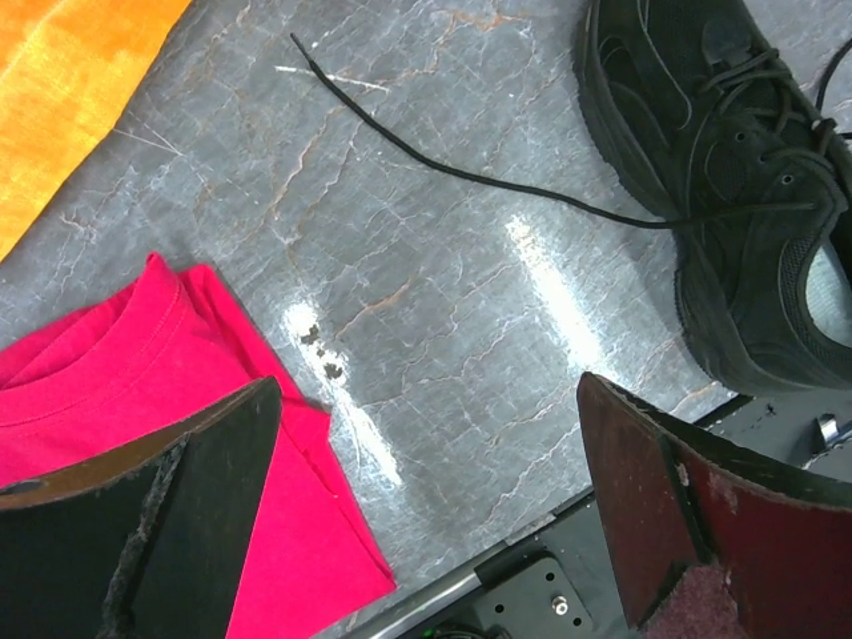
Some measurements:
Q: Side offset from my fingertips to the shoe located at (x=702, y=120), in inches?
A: right by 5.4
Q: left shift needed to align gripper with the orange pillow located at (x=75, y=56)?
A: Yes
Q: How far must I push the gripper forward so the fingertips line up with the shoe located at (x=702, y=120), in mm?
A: 164
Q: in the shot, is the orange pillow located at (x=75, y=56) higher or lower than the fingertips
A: Higher
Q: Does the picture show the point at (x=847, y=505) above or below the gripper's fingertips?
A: Below
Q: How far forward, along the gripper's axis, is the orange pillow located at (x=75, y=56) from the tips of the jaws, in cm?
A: 16.6
